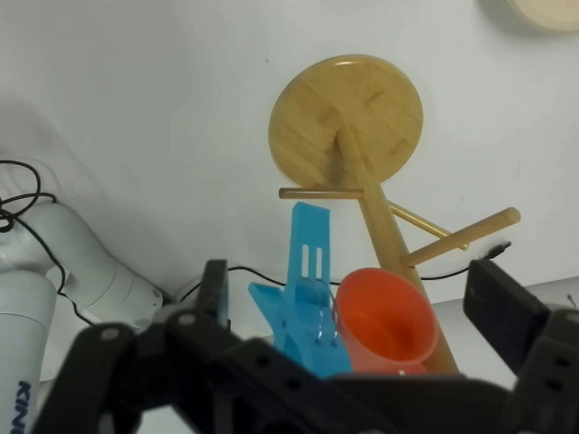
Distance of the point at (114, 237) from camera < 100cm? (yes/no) yes
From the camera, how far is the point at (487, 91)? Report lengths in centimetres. 48.9cm
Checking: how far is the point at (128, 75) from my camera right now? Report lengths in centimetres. 43.8cm
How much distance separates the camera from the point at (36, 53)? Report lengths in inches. 16.3in
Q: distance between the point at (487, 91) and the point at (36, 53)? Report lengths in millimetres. 462mm
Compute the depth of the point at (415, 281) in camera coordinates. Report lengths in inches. 12.6in
